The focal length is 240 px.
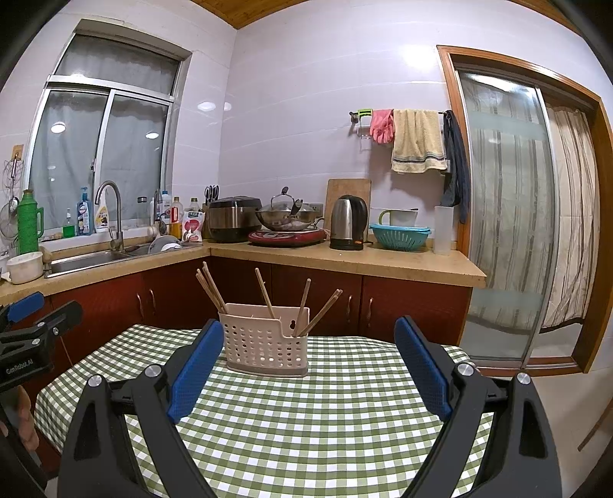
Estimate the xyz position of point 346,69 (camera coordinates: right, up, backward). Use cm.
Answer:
(24.4, 121.2, -113.4)

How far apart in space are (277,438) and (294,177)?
1384 millimetres

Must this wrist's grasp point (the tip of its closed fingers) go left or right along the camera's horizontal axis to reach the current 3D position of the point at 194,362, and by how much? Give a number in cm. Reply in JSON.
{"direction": "left", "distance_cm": 4.8}

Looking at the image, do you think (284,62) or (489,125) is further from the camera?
(284,62)

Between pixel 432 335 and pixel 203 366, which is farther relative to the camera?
pixel 432 335

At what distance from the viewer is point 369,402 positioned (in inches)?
14.91

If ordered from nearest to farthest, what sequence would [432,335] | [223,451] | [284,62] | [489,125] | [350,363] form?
[223,451] < [350,363] < [432,335] < [489,125] < [284,62]

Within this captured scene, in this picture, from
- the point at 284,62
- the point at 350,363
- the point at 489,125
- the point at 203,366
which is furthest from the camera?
the point at 284,62

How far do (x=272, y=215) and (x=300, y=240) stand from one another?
187 mm

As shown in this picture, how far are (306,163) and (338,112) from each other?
0.390 m

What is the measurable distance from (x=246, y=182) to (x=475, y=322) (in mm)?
1887

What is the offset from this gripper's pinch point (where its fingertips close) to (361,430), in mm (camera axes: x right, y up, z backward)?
(88, -251, -182)

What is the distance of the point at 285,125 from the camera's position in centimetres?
138.9

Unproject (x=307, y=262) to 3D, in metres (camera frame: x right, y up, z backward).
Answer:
(-0.002, -0.014, -0.825)

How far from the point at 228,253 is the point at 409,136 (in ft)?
3.453

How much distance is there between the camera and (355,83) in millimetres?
1135

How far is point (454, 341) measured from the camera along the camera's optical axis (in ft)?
2.116

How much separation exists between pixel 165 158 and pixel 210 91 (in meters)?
0.691

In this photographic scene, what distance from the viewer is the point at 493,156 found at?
105.9 centimetres

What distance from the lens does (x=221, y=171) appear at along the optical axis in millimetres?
1693

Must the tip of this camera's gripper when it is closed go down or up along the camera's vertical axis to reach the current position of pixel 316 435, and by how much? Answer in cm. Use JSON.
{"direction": "down", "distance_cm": 25.2}

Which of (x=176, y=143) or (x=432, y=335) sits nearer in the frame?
(x=432, y=335)

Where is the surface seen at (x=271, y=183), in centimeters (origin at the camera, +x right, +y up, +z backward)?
(-24.5, 49.9, -150.5)

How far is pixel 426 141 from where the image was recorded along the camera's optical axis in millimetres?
955

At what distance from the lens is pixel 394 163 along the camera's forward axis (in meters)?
1.090

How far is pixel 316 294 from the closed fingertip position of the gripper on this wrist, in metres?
0.720

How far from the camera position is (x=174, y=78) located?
124.2cm
